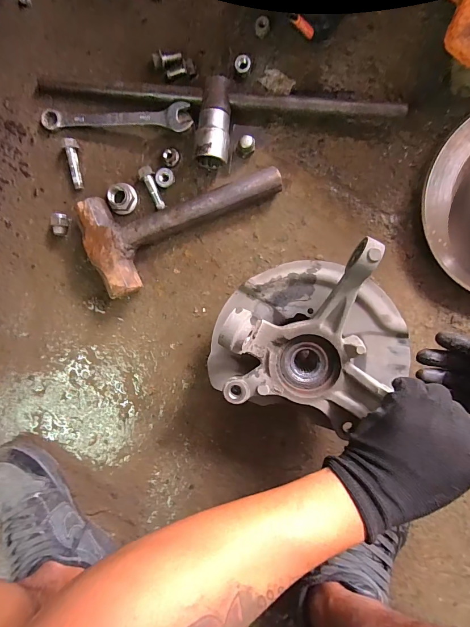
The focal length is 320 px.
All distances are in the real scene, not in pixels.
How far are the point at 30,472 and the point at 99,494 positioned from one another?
0.10 m

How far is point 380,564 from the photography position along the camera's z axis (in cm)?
38.7

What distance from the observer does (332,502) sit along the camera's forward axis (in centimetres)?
24.6

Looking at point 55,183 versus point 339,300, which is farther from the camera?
point 55,183

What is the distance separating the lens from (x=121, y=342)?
0.47 meters

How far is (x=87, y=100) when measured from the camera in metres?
0.43

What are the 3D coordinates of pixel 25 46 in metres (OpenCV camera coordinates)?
(-0.273, -0.348, 0.421)

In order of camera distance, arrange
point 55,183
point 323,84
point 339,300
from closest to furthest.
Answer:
point 339,300 → point 323,84 → point 55,183

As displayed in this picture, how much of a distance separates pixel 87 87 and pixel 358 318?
0.45 meters

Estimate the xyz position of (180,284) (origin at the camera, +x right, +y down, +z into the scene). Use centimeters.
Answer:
(-7.6, -4.1, 44.9)

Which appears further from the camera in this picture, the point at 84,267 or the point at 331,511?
the point at 84,267

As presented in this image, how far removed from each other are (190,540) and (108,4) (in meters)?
0.60

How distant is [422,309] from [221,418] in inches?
12.35

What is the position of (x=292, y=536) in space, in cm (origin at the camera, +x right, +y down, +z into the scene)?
(4.1, 15.9, 22.9)

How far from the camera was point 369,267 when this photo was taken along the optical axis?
29.2 centimetres

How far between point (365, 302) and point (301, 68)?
305 mm

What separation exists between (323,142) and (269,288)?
0.674 feet

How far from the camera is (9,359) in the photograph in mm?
483

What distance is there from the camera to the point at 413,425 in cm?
24.6

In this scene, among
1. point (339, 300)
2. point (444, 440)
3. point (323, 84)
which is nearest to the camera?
point (444, 440)

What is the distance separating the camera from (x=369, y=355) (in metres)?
0.36

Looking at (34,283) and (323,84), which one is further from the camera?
(34,283)

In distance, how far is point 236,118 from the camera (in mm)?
413
